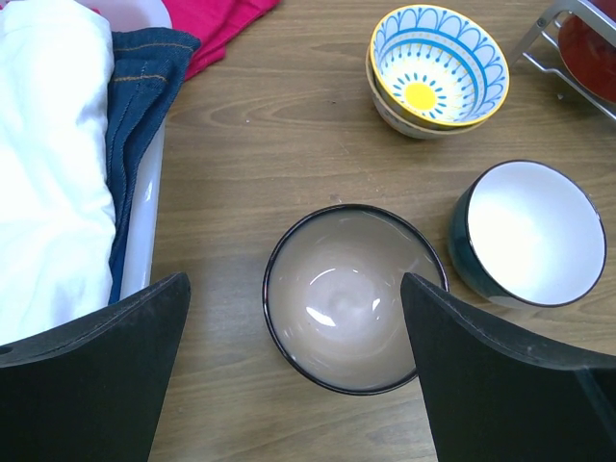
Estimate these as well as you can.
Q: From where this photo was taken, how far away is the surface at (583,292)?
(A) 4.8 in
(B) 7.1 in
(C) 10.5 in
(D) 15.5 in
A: (C) 10.5 in
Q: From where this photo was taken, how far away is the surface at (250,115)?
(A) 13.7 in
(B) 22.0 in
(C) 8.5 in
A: (A) 13.7 in
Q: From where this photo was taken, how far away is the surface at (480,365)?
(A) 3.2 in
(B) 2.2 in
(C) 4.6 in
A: (A) 3.2 in
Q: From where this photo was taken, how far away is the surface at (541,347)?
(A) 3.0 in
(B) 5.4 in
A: (A) 3.0 in
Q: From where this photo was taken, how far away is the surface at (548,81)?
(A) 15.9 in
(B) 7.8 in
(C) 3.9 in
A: (A) 15.9 in
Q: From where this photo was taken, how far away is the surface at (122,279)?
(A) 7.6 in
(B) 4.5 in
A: (A) 7.6 in
